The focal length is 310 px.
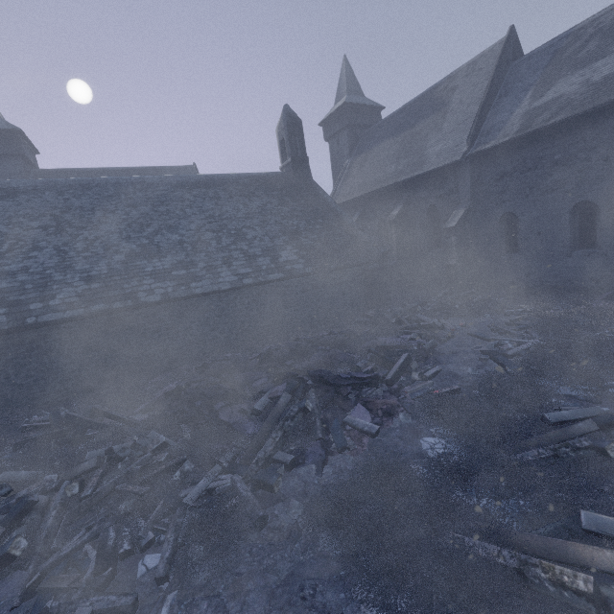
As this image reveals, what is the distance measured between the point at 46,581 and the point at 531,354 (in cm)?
1045

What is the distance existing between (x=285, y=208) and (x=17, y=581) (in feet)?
54.1

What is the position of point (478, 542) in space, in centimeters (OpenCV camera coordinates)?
(194, 266, 347)

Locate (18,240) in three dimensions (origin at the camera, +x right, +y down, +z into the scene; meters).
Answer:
(-11.37, -2.63, 12.11)

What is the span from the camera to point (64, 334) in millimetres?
10477

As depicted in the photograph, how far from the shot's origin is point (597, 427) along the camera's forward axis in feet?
15.6

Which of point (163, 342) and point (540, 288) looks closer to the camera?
point (163, 342)

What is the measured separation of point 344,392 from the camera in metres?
7.41

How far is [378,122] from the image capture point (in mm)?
25500

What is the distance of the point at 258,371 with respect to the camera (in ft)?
32.0

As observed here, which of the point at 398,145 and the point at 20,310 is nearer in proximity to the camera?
the point at 20,310

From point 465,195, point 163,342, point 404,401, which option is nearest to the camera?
point 404,401

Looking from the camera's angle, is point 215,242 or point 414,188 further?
point 414,188

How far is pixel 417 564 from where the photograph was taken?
11.3 ft

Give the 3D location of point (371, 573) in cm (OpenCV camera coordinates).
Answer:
(71, 291, 335)

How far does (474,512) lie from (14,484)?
314 inches

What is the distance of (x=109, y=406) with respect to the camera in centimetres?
925

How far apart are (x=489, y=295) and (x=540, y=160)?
602 centimetres

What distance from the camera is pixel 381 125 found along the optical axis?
2480 centimetres

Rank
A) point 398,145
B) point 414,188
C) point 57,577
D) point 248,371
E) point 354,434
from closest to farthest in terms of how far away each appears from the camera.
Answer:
1. point 57,577
2. point 354,434
3. point 248,371
4. point 414,188
5. point 398,145

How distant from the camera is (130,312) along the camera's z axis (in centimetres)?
1134

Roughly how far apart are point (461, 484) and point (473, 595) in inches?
65.6

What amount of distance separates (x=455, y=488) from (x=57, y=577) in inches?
220
